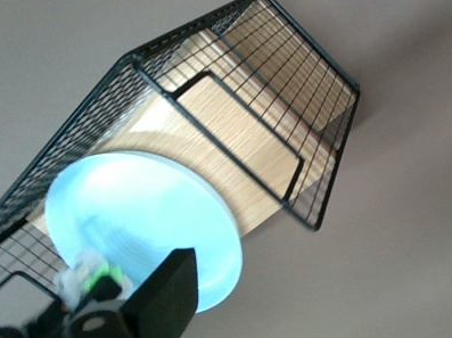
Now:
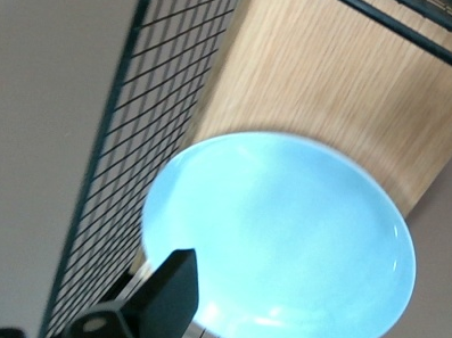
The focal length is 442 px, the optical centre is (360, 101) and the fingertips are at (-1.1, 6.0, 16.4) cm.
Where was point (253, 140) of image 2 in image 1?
[145, 163]
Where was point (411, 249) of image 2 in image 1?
[239, 261]
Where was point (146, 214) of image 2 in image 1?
[51, 190]
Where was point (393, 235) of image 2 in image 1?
[230, 248]
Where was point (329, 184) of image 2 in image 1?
[195, 204]
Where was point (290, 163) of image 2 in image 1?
[170, 185]
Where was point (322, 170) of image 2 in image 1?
[192, 193]
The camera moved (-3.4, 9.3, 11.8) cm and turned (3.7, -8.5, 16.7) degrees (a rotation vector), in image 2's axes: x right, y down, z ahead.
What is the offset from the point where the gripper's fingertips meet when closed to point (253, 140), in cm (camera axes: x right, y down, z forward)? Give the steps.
Same point in image 1: (145, 163)
Lens distortion: small
With the camera's turn undone = (145, 163) rotated by (-3.7, 8.5, -16.7) degrees = (247, 236)
Shift in y = 236 - 140 = 96 px
Pixels from centre = 236 - 101 = 135 px
Depth = (focal length · move down - pixels from centre · move ahead) / shift = (442 · 9.3 - 135 · 11.8) / 96 = (4110.6 - 1593) / 96 = 2517.6 / 96 = 26.2 cm
Right of the camera = (x - centre x) · depth / focal length = (253 - 360) · 26.2 / 442 = -6.3 cm
Down from the camera = (y - centre y) · depth / focal length = (140 - 101) · 26.2 / 442 = 2.3 cm
Offset = (right, down, depth) - fingertips = (-6.3, 2.3, 26.2) - (-1.1, 6.0, 16.4) = (-5.2, -3.7, 9.8) cm
If I closed now, would that point be between the fingertips? no
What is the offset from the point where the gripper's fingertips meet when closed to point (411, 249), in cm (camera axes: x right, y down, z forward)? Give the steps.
Same point in image 1: (239, 261)
Lens distortion: small
With the camera's turn undone = (239, 261) rotated by (-3.7, 8.5, -16.7) degrees = (359, 309)
Shift in y = 309 - 249 = 60 px
Pixels from centre = 309 - 101 = 208 px
Depth = (focal length · move down - pixels from centre · move ahead) / shift = (442 · 9.3 - 208 · 11.8) / 60 = (4110.6 - 2454.4) / 60 = 1656.2 / 60 = 27.6 cm
Right of the camera = (x - centre x) · depth / focal length = (411 - 360) · 27.6 / 442 = 3.2 cm
Down from the camera = (y - centre y) · depth / focal length = (249 - 101) · 27.6 / 442 = 9.2 cm
Offset = (right, down, depth) - fingertips = (3.2, 9.2, 27.6) - (-1.1, 6.0, 16.4) = (4.3, 3.2, 11.2) cm
If I closed now, would that point be between the fingertips? no
